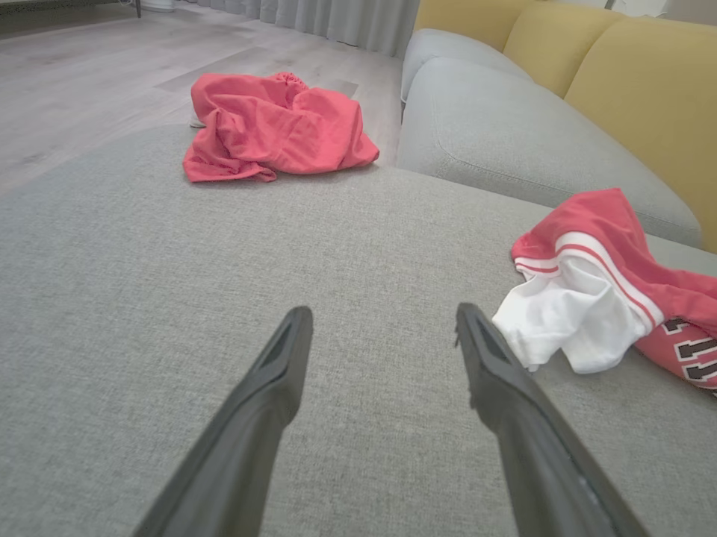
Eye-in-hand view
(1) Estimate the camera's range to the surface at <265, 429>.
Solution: 0.071 m
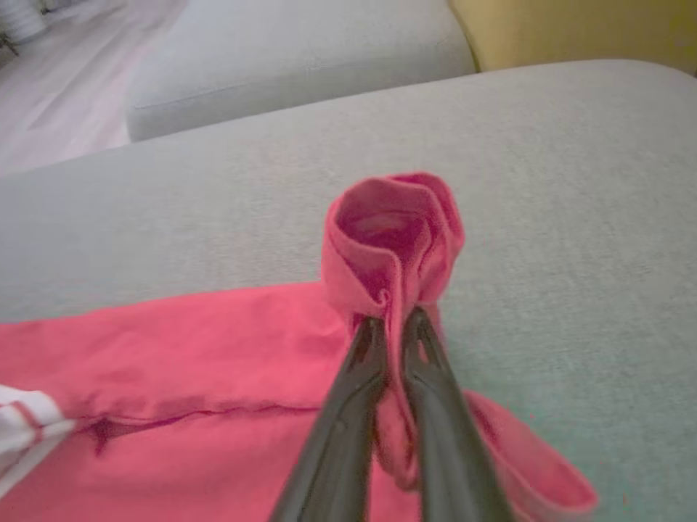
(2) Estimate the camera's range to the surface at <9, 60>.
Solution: 2.457 m
